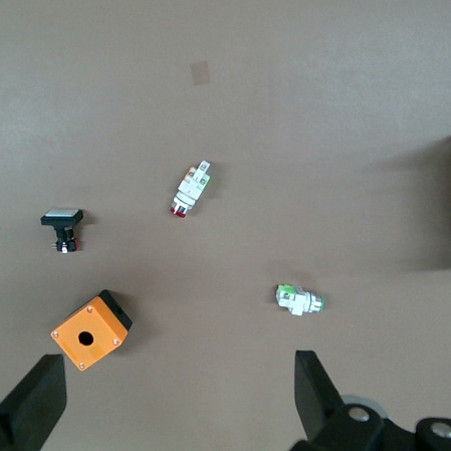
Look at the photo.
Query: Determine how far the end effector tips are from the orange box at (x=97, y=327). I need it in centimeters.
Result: about 40.6 centimeters
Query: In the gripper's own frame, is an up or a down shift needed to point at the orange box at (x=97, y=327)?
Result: down
